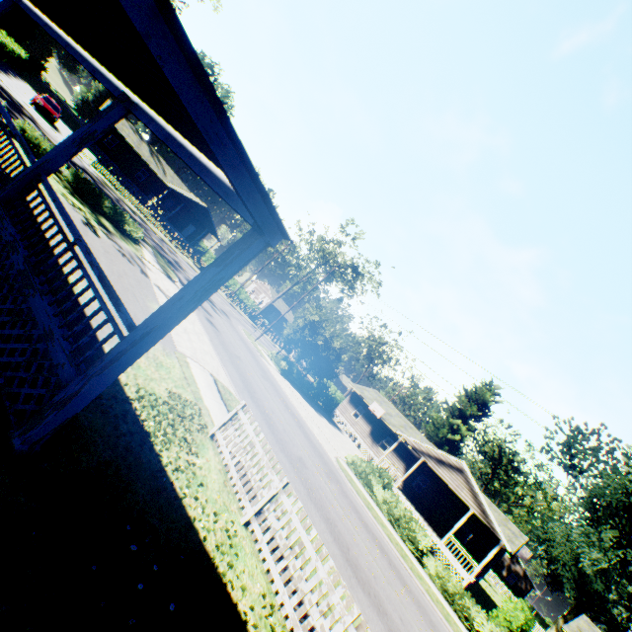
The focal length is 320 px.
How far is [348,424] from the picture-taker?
37938 millimetres

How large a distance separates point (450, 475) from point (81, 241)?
97.3 ft

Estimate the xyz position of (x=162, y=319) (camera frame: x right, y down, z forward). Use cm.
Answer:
(-200, 4, 411)

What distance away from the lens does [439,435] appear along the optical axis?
4344cm

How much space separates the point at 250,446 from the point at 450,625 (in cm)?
1360

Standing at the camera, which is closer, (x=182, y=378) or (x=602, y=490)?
(x=182, y=378)

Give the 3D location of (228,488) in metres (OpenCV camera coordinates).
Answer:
(-2.04, 4.02, 7.36)

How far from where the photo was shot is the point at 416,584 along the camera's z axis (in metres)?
14.4

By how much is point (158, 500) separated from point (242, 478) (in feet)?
9.99

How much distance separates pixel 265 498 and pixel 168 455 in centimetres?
223

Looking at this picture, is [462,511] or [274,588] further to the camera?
[462,511]

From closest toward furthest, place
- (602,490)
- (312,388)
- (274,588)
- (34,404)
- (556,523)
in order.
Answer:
(34,404), (274,588), (602,490), (312,388), (556,523)

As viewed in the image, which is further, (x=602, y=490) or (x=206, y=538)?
(x=602, y=490)

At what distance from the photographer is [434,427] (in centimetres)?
4419

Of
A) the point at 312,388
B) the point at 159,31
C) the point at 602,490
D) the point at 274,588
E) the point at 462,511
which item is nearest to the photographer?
the point at 159,31

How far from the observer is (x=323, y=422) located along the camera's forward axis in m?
29.5

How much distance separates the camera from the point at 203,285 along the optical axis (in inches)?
164

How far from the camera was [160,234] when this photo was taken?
3412 cm

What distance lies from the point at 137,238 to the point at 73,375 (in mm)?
18298

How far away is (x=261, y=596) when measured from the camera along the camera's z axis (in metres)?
5.57

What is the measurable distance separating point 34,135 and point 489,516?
36.8 metres

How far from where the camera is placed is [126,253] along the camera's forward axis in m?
16.2

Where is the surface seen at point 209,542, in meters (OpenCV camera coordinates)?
(-1.86, 3.97, 5.54)
